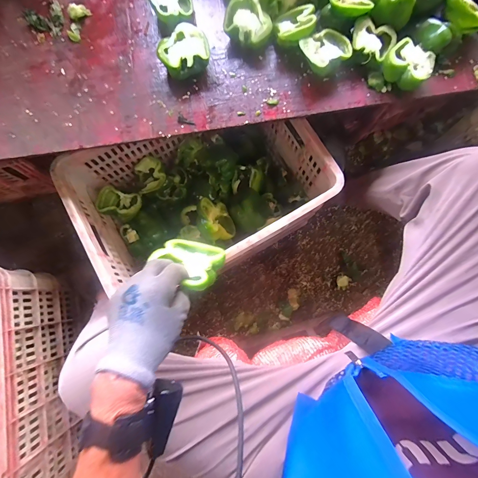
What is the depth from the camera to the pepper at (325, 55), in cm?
52.2
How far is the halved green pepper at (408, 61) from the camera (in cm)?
51.0
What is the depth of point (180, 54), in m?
0.501
